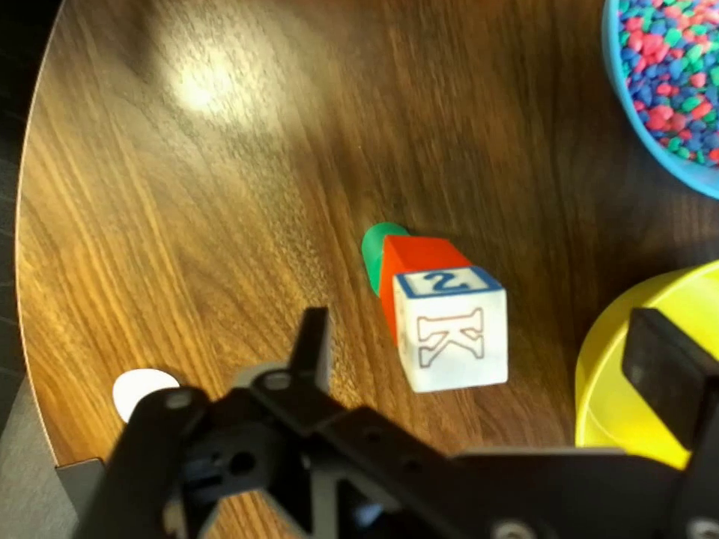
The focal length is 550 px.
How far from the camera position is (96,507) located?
8.3 centimetres

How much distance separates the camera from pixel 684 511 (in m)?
0.072

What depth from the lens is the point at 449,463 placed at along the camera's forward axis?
0.085 m

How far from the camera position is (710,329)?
33.2 cm

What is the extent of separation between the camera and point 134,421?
10.3cm

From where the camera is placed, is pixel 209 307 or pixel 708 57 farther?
pixel 209 307

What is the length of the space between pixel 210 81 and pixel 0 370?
1.448 m

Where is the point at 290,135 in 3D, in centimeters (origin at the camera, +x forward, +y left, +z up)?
(28.9, 3.6, 7.0)

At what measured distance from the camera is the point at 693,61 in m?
0.255

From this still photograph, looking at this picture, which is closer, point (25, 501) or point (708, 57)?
point (708, 57)

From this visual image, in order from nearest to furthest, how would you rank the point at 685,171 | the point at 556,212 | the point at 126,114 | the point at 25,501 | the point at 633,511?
the point at 633,511 → the point at 685,171 → the point at 126,114 → the point at 556,212 → the point at 25,501

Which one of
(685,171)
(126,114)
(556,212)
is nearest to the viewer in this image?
(685,171)

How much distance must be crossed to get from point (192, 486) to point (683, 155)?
26.6 centimetres

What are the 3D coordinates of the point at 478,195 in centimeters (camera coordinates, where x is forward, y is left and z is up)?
(30.5, -6.7, 4.2)

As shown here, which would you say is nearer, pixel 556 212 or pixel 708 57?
pixel 708 57

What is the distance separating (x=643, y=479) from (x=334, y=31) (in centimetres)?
25.0

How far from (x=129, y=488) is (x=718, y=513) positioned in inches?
3.32

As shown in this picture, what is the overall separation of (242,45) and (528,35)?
14.7cm

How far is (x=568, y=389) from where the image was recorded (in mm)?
344

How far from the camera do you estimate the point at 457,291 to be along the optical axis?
0.540ft

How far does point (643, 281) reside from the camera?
32.6 centimetres

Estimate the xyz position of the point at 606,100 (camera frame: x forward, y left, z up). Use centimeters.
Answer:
(29.6, -13.4, 9.2)

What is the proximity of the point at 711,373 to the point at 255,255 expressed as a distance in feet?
0.756
